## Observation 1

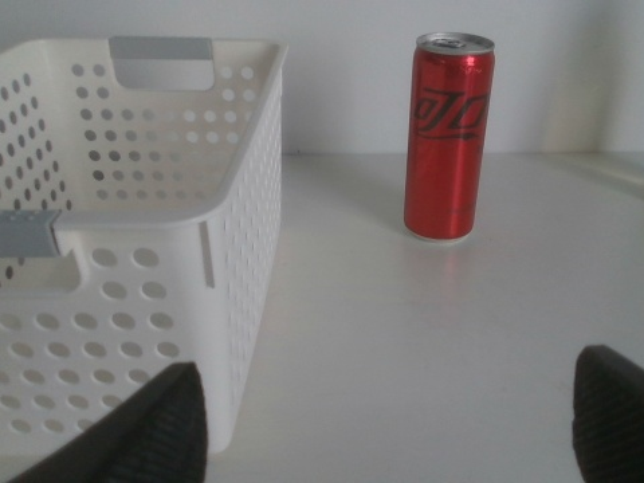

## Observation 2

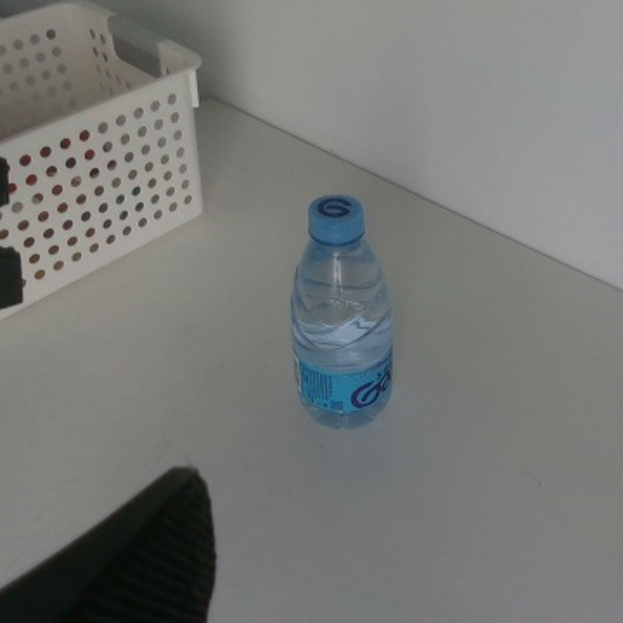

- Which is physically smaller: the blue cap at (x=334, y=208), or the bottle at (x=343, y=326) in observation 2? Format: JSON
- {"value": "blue cap"}
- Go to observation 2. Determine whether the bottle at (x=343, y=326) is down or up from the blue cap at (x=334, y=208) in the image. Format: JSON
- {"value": "down"}
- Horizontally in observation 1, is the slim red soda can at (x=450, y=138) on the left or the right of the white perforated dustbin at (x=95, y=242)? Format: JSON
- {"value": "right"}
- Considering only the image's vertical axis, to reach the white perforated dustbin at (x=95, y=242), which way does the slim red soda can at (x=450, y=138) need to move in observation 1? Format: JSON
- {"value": "down"}
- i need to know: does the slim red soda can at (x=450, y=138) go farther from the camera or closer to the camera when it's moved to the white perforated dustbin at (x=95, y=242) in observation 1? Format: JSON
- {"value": "closer"}
